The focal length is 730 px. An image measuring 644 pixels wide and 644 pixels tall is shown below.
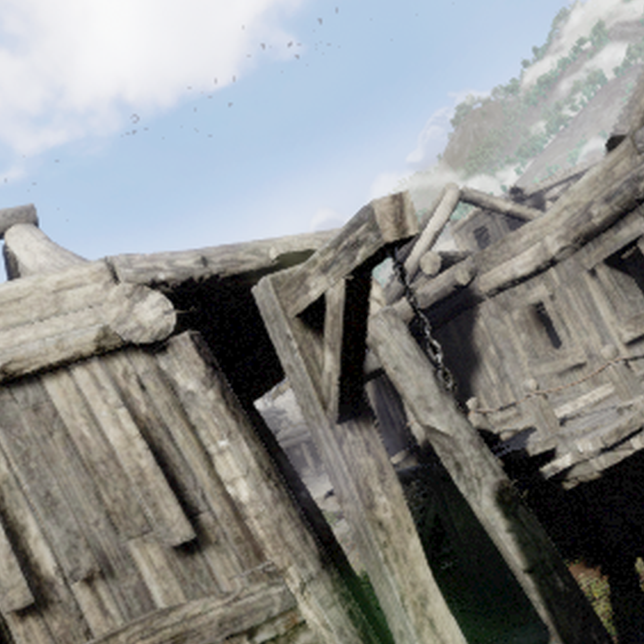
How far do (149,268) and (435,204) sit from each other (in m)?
16.1

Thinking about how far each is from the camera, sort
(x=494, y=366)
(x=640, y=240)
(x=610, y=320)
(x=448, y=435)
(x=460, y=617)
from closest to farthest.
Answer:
1. (x=448, y=435)
2. (x=640, y=240)
3. (x=610, y=320)
4. (x=460, y=617)
5. (x=494, y=366)

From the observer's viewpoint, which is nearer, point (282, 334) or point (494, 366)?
point (282, 334)

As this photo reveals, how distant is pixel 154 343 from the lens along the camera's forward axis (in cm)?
615

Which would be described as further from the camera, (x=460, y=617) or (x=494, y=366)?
(x=494, y=366)

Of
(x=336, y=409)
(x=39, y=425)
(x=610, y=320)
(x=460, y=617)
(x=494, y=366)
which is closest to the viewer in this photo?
(x=336, y=409)

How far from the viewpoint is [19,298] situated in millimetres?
5957

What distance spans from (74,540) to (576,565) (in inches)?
395

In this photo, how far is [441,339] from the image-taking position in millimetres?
15357

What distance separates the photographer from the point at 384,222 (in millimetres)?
3036

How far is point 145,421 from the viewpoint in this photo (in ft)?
19.6

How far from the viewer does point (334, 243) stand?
340 centimetres

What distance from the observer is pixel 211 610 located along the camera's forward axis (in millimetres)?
5558

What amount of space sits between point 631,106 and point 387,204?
8632mm

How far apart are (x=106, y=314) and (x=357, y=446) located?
2.89 m

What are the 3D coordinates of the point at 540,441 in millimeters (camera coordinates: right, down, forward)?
(2735, 1518, 9183)

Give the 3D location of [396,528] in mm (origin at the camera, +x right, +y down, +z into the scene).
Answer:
(409, 1148, 4026)

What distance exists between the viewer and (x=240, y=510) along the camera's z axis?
5955 millimetres

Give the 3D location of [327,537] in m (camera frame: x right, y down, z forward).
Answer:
(0.08, 3.22, 10.82)

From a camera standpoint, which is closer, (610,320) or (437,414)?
(437,414)

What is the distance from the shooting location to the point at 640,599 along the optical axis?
10336 millimetres

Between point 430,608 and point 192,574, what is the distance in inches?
92.5

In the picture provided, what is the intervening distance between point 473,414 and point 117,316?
6.51 metres
